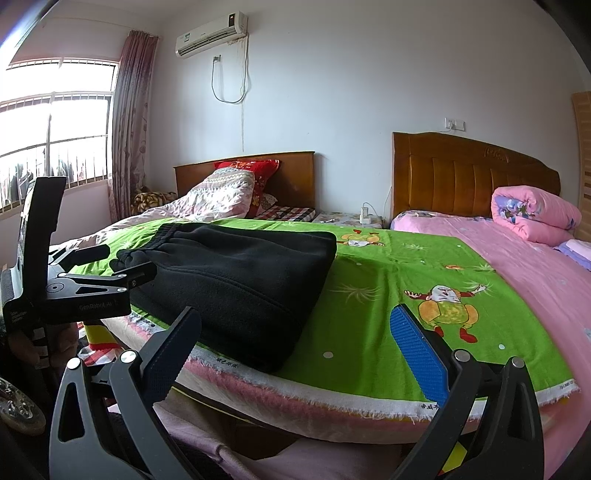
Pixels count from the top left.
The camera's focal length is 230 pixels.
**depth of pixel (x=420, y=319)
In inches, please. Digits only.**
9.8

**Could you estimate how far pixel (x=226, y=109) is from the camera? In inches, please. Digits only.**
69.7

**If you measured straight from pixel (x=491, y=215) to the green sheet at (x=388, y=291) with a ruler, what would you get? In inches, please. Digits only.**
62.6

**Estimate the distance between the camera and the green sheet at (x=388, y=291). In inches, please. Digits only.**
12.4

